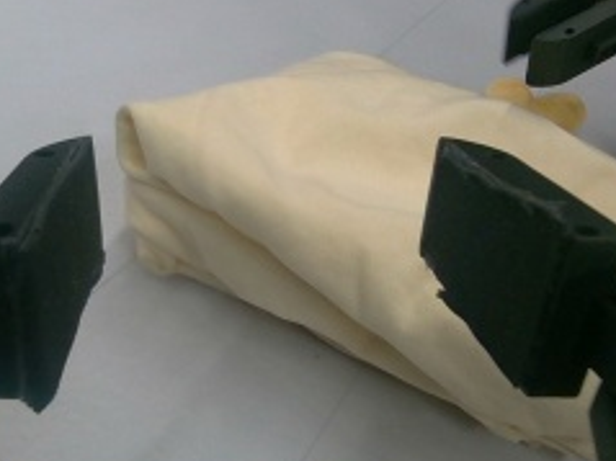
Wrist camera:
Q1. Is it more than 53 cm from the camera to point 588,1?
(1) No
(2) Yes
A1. 1

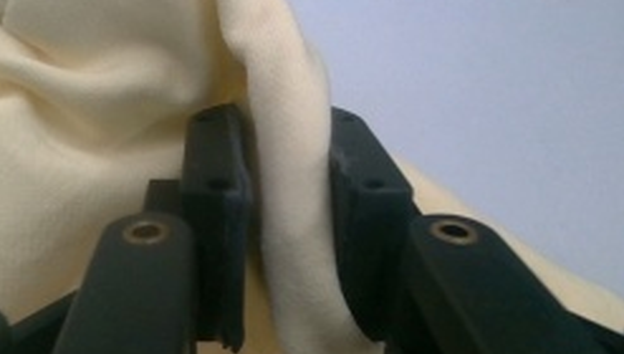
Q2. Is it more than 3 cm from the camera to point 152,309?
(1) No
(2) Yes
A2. 2

